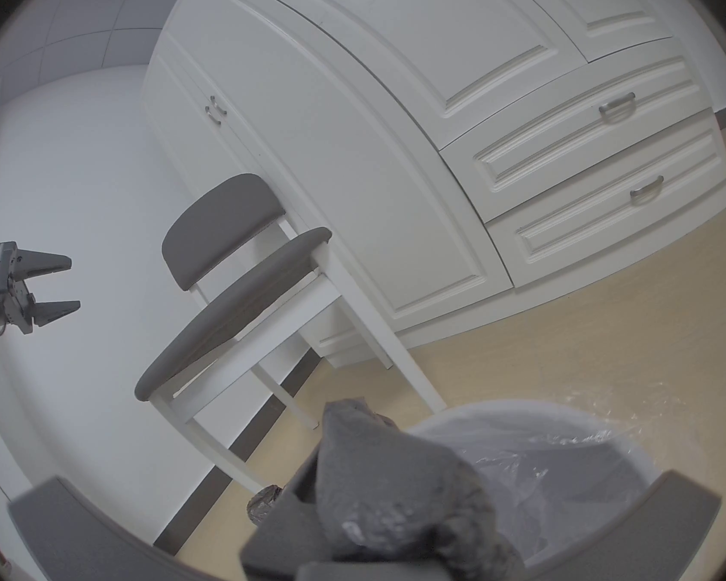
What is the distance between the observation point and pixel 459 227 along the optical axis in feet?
1.59

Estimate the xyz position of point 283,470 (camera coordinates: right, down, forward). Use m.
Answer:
(-0.244, 0.552, 0.537)

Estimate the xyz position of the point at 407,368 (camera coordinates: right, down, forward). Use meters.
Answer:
(0.069, 0.118, 0.323)

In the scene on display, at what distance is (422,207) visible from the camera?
1.627 ft

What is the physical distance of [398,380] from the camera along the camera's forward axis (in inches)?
24.82

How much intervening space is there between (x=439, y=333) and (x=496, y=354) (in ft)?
0.71

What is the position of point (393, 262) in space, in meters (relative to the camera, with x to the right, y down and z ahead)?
(0.082, -0.076, 0.600)

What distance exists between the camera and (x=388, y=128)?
1.413ft

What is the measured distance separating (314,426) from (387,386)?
296 millimetres

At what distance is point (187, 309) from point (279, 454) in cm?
70.2

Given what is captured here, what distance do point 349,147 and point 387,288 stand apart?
1.281ft

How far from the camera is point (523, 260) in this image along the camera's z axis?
452 millimetres

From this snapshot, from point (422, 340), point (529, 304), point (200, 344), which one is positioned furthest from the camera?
point (422, 340)

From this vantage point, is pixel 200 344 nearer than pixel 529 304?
Yes

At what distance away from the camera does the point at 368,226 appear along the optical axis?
575 millimetres

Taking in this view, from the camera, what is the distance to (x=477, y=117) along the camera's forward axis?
0.35 meters

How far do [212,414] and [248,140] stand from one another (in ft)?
3.26

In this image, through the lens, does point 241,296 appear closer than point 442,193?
Yes

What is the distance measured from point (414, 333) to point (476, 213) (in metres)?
0.41

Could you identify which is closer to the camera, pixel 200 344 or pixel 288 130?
pixel 200 344

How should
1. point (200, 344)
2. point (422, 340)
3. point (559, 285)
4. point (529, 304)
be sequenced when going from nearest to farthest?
point (200, 344), point (559, 285), point (529, 304), point (422, 340)

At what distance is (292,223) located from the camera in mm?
660

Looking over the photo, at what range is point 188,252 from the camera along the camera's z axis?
54.1 cm
